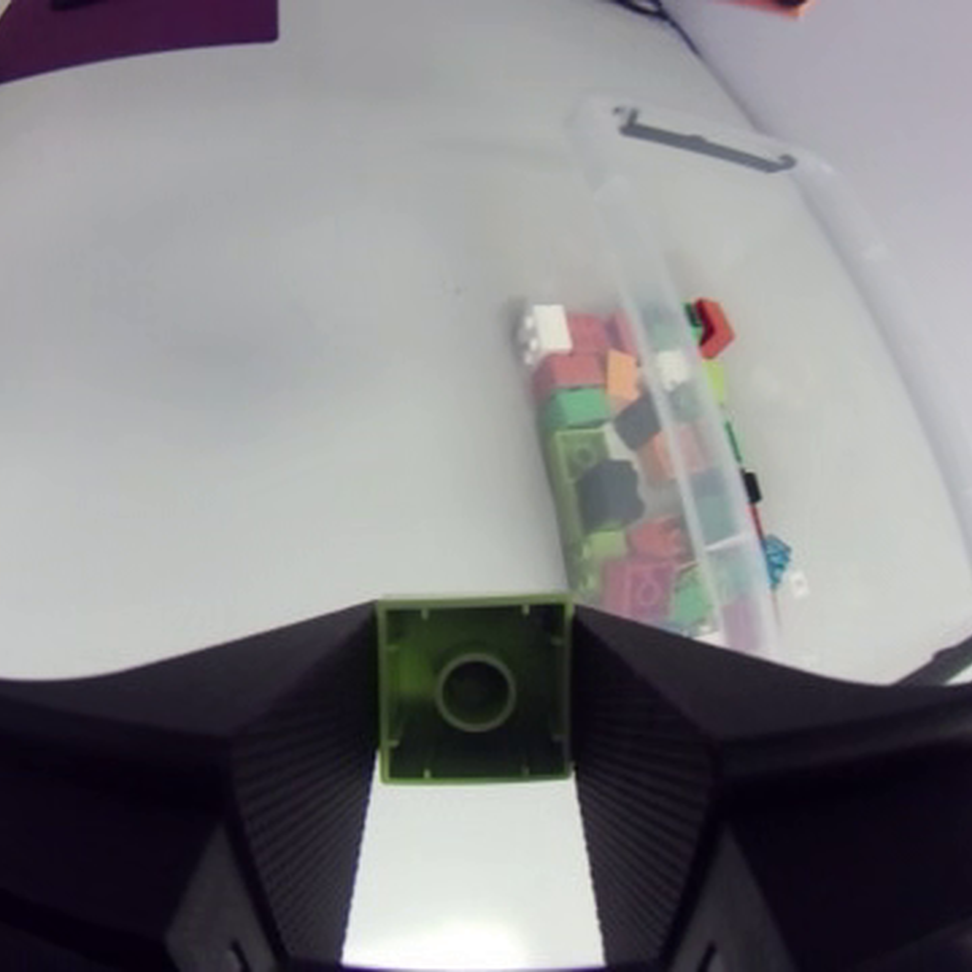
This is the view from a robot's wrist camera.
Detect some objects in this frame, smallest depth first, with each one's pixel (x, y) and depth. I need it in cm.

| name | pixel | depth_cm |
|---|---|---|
| white toy block | [673, 371] | 19.6 |
| red toy block | [654, 457] | 24.2 |
| red toy block | [654, 538] | 24.2 |
| red toy block | [638, 587] | 25.8 |
| red toy block | [557, 371] | 35.0 |
| white toy block | [544, 328] | 36.4 |
| red toy block | [716, 330] | 37.8 |

